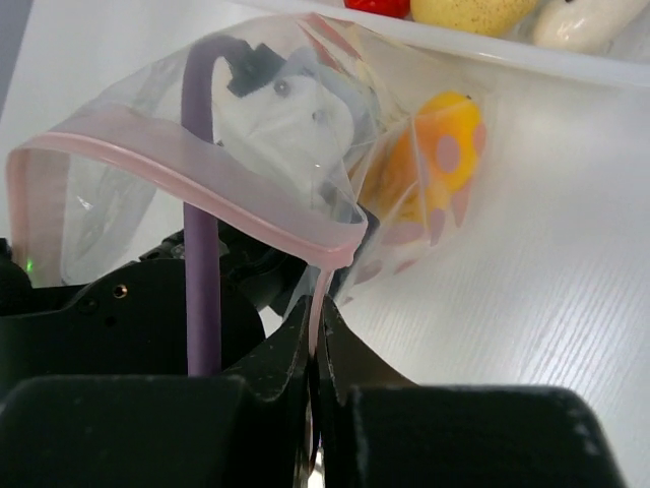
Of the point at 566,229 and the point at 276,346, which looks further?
the point at 566,229

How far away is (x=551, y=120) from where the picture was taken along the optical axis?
31.1 centimetres

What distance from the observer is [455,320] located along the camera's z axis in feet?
1.09

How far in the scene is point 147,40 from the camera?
1.518ft

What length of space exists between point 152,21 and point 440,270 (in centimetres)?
43.1

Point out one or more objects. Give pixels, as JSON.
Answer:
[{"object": "zip-top bag", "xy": [203, 173]}]

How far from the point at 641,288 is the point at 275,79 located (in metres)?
0.30

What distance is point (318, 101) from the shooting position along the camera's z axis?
0.15 m

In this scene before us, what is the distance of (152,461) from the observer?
1.17 inches

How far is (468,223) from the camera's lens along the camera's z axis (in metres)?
0.33

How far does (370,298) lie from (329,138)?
22.8 cm

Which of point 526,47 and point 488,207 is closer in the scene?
point 526,47

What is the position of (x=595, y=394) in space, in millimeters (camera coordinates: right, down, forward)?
(203, 111, 295)

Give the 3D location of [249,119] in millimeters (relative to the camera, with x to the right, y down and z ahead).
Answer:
(-28, -47, 147)

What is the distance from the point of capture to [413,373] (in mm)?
344

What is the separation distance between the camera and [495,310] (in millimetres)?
322

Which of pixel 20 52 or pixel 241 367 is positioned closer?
pixel 241 367

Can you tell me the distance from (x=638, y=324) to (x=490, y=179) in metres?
0.15
